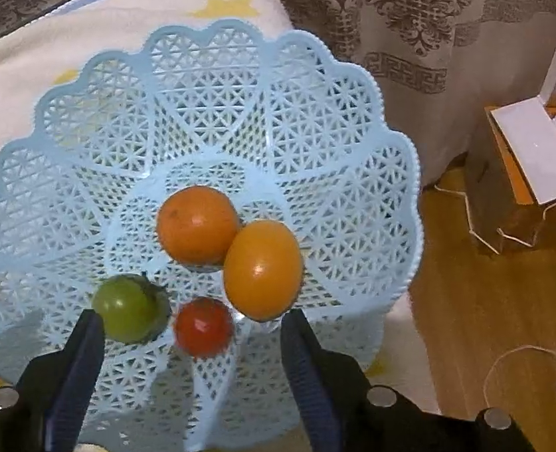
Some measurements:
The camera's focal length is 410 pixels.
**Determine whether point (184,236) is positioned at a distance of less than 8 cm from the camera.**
No.

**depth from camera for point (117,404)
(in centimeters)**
15.2

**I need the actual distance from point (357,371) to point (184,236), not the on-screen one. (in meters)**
0.110

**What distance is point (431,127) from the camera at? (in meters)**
0.639

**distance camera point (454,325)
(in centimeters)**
83.0

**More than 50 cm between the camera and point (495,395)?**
Yes.

